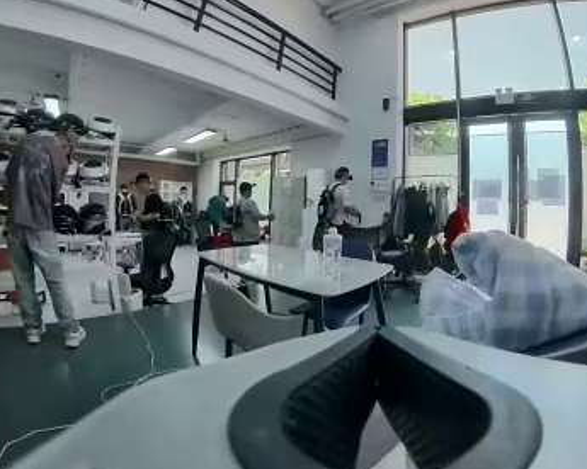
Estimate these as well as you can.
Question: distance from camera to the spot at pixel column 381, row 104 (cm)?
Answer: 356

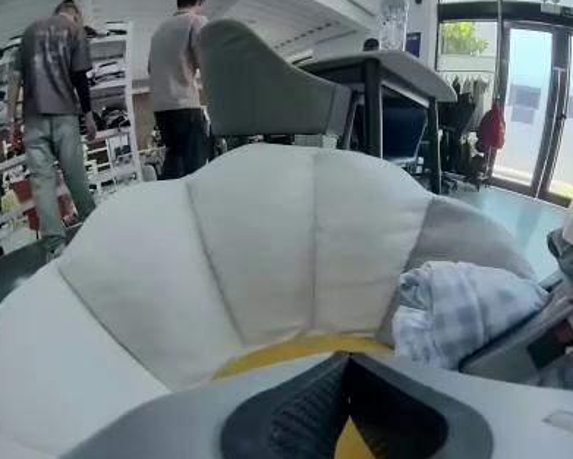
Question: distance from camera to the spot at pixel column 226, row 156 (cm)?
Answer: 42

